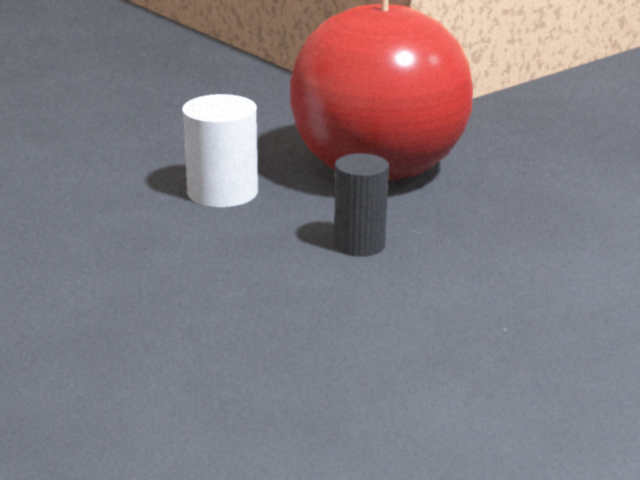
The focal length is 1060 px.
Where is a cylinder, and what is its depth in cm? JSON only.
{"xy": [221, 150], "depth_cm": 37.7}
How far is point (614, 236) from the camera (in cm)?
37.0
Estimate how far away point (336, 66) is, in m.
0.373
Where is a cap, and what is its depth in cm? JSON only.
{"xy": [360, 204], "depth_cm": 34.6}
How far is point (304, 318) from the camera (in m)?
0.321
